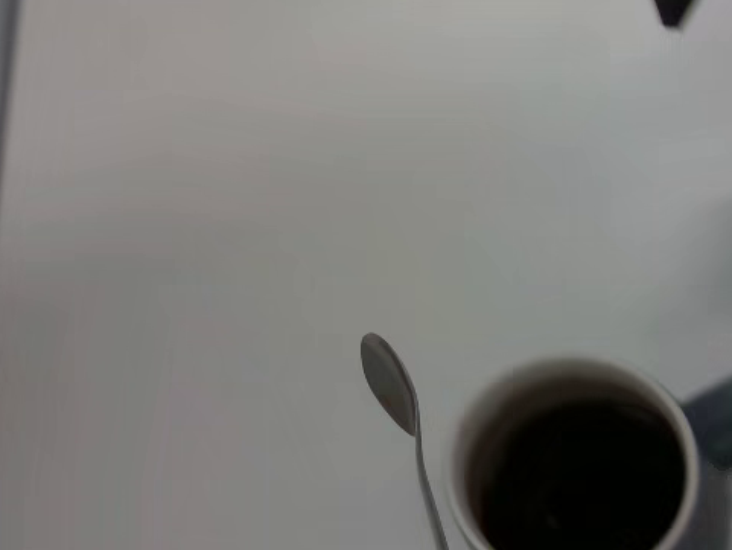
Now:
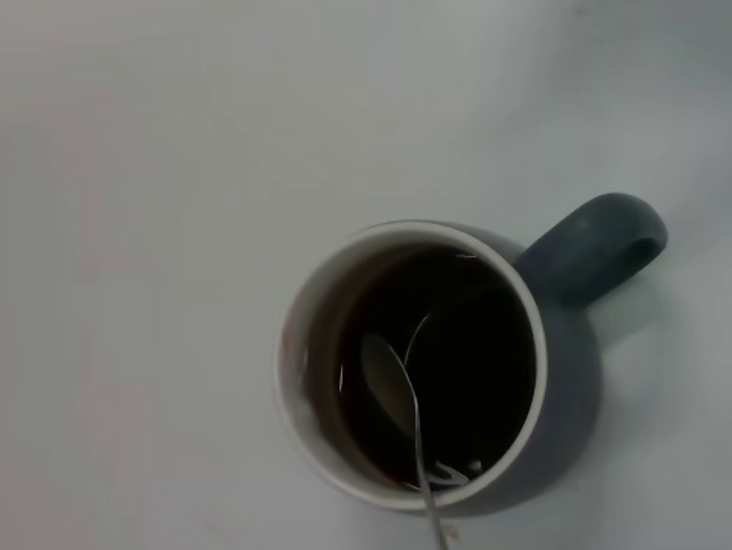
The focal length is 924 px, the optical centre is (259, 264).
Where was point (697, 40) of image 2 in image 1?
out of view
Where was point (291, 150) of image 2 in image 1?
[473, 300]
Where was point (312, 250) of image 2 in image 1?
[476, 387]
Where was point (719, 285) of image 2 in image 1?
out of view
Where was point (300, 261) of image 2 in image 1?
[464, 394]
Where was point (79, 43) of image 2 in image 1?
[304, 183]
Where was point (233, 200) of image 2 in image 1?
[412, 332]
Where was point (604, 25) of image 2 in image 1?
out of view
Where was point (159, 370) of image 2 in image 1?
[314, 464]
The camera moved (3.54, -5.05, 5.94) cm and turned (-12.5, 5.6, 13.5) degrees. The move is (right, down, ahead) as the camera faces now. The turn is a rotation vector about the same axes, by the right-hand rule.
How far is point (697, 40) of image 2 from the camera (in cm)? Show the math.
Match in image 1: out of view, so can't triangulate
Estimated depth ≈ 31.9 cm
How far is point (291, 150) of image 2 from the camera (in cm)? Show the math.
Match in image 1: (473, 300)
Lens distortion: small
Without the rotation = (473, 300) rotated by (12.5, -5.6, -13.5) degrees = (362, 58)
Disparity in y = 58 − 150 = -92 px
Pixels from centre = 58 − 264 = -206 px
Depth = (focal length × move down − pixels from centre × move ahead) / disparity = (924 × (-5.05) − (-206) × 5.94) / (-92) = (-4666.2 − (-1223.64)) / (-92) = -3442.56 / (-92) = 37.4 cm
